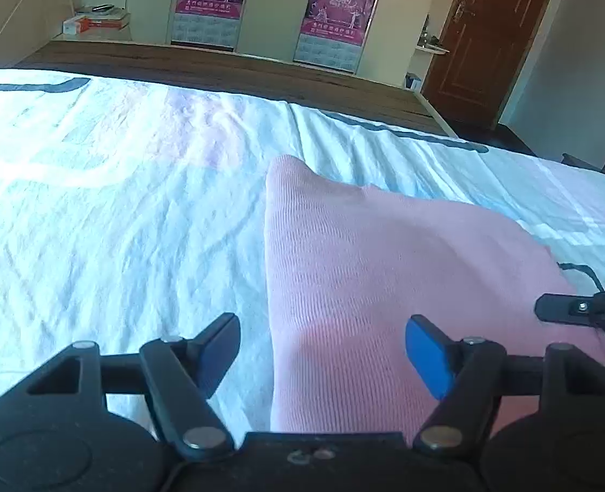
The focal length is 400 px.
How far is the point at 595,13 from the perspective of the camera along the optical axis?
203.7 centimetres

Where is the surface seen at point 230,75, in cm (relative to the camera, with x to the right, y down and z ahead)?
(-30.0, -68.6, 151.4)

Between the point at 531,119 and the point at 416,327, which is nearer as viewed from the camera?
the point at 416,327

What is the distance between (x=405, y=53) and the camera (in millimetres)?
2284

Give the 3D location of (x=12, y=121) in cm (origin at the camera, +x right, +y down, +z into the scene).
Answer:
(-31.4, -12.7, 33.4)

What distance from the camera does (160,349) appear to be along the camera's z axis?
97mm

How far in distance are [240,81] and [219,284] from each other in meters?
1.40

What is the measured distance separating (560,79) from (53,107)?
3.35 metres

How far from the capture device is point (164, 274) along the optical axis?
246 millimetres

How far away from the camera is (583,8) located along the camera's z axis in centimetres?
214.9

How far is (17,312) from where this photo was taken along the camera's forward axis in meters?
0.19

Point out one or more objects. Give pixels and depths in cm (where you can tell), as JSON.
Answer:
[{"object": "patterned bedsheet", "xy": [65, 185], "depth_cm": 28.4}, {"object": "pink ribbed-knit garment", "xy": [389, 271]}]

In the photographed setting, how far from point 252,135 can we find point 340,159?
0.309 feet

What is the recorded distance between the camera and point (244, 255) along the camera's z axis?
275 millimetres

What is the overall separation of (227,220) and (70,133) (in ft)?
0.66

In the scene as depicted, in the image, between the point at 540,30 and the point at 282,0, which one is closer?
the point at 282,0

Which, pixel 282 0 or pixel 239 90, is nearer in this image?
pixel 239 90

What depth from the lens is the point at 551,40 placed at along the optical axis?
8.381ft
